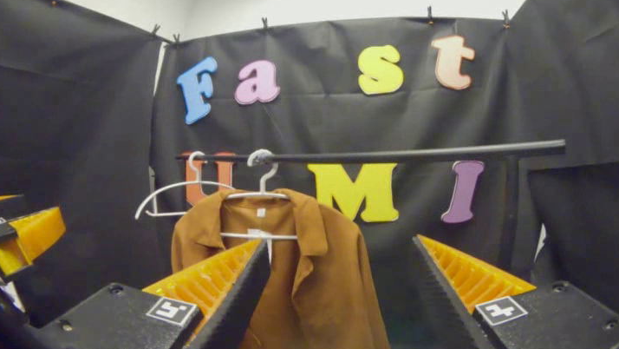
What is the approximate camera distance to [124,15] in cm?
141.5

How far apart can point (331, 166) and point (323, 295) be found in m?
0.64

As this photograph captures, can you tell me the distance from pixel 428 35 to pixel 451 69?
0.789 feet

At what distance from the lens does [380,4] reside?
1.51m

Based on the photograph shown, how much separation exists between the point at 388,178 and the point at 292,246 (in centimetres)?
60.0

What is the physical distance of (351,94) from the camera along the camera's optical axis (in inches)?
43.68

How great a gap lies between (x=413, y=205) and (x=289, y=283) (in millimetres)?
648

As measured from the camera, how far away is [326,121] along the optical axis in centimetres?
111.2

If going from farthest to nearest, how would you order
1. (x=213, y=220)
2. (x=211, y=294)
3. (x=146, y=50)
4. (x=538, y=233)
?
(x=146, y=50)
(x=538, y=233)
(x=213, y=220)
(x=211, y=294)

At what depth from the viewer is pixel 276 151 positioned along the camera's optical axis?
114.3 cm

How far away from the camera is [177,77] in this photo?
134.6cm

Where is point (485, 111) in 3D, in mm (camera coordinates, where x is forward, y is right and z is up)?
(935, 708, 266)

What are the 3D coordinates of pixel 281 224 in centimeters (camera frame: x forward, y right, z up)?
(56.4, -5.9, -11.7)

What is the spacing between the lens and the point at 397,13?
111.3cm

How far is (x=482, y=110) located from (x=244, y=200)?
971 millimetres

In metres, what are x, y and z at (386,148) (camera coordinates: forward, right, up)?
(1.050, 0.298, 0.113)

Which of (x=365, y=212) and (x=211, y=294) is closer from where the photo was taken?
(x=211, y=294)

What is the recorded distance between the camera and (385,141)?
1.05m

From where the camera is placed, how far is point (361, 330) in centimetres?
50.3

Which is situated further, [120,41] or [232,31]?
[232,31]

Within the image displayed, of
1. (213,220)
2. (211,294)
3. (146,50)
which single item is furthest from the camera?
(146,50)

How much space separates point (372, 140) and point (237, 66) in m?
0.79

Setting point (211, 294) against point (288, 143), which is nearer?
point (211, 294)
